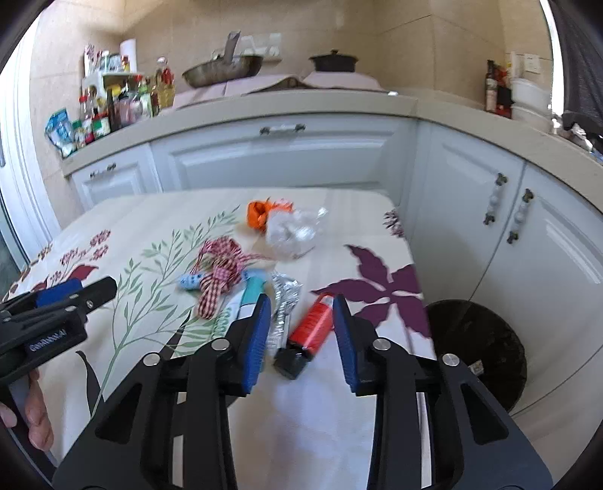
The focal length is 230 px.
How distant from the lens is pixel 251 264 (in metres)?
0.245

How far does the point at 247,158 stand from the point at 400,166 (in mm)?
470

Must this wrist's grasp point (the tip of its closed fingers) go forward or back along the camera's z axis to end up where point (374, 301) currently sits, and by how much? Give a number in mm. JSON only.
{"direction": "forward", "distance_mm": 64}

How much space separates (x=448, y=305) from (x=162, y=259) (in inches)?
19.48

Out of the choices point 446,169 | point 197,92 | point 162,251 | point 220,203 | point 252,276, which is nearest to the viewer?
point 252,276

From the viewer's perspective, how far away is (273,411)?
122 millimetres

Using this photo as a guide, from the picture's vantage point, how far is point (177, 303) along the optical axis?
19.9 cm

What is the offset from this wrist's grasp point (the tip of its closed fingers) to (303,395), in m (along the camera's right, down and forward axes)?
(0.000, 0.065, 0.002)

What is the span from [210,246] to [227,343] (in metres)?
0.170

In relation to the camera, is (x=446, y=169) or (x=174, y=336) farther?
(x=446, y=169)

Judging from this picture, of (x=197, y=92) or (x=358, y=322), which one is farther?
(x=197, y=92)

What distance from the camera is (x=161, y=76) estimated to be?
2.062ft

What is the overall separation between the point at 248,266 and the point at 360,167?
21.38 inches

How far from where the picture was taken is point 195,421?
0.140ft

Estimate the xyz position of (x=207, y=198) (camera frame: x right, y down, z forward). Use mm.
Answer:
(-176, -82, 398)

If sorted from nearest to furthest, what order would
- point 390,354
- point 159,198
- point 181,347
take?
1. point 390,354
2. point 181,347
3. point 159,198

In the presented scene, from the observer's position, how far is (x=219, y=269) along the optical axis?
197 millimetres

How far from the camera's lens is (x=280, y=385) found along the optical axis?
138 millimetres

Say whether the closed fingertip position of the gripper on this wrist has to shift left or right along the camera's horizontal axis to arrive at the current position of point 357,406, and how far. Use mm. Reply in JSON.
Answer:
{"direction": "right", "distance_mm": 34}

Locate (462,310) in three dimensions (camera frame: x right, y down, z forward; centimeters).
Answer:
(32.9, 13.8, 38.2)

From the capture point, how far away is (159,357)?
63 millimetres

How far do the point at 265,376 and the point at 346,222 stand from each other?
21.7 cm

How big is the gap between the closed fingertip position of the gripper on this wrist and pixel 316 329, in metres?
0.036

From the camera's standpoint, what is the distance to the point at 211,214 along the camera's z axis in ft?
1.130

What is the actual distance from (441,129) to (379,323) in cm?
58.4

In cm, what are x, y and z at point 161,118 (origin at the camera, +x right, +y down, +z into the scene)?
(-37.9, -33.3, 47.4)

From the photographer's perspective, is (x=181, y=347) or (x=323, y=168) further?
(x=323, y=168)
